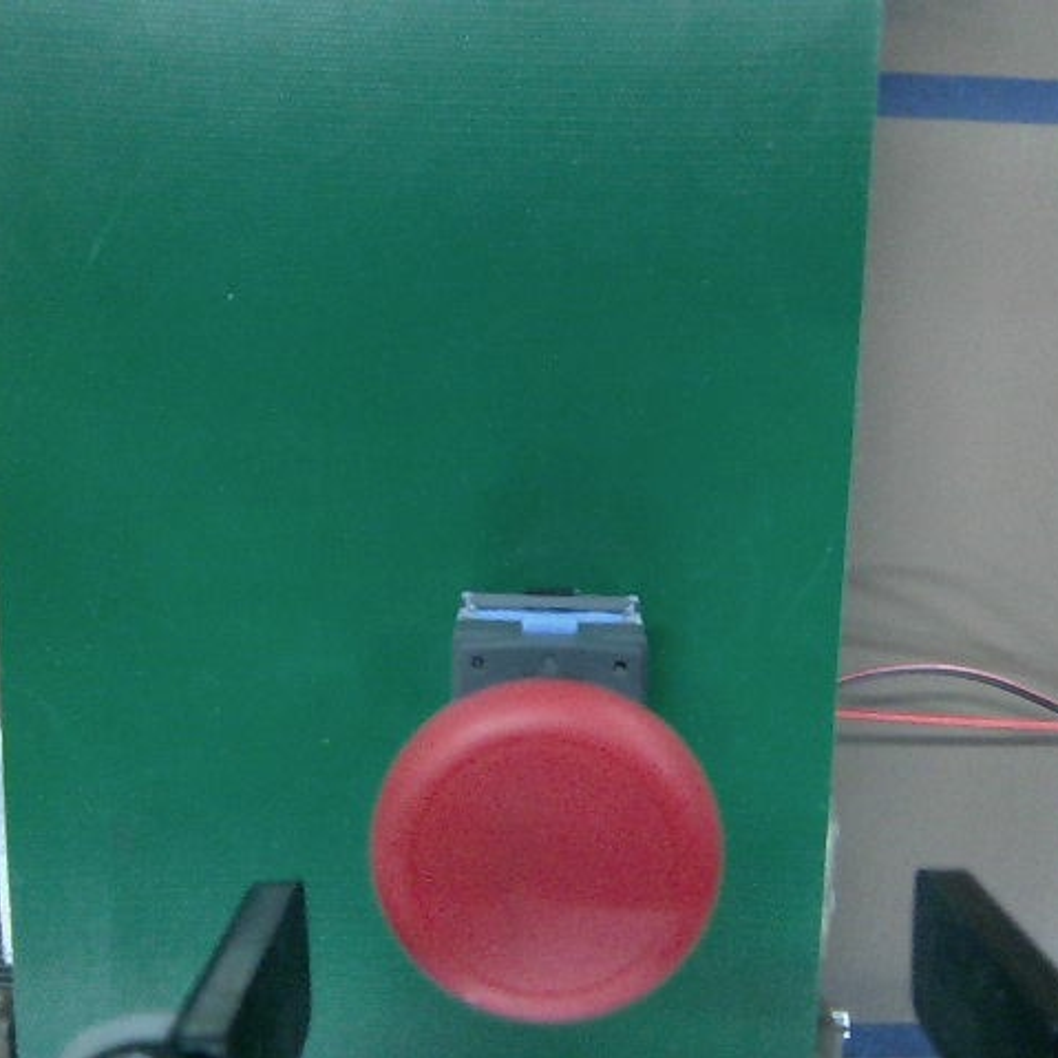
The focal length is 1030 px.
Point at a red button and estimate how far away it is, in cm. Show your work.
Location: (551, 844)
Endpoints: (372, 850), (721, 850)
Size in pixels = 721 − 372 = 349 px
Real size ≈ 4.9 cm
Distance = focal length × real size / size in pixels = 1030 × 4.9 / 349 = 14.5 cm
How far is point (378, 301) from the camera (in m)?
0.173
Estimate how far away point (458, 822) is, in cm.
13.8
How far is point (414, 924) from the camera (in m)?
0.140
